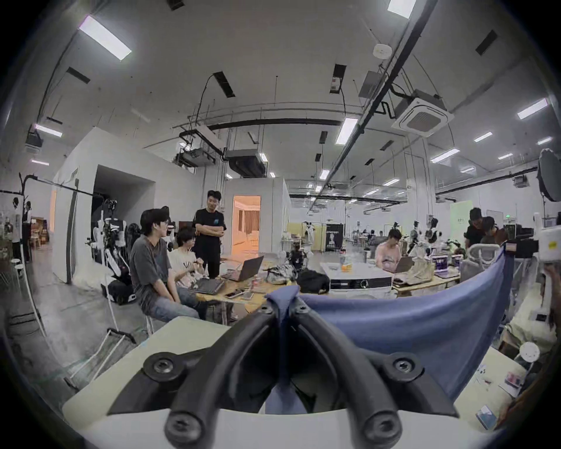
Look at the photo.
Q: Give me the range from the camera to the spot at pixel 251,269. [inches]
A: around 56.0 inches
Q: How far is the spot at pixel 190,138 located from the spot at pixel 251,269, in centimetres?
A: around 507.1 centimetres
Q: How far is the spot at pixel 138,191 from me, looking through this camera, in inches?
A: around 145.5 inches
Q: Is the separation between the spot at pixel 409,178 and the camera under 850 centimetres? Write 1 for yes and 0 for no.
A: 1
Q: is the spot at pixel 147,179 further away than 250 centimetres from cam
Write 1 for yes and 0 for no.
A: 1
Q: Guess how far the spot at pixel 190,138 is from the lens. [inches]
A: around 171.7 inches
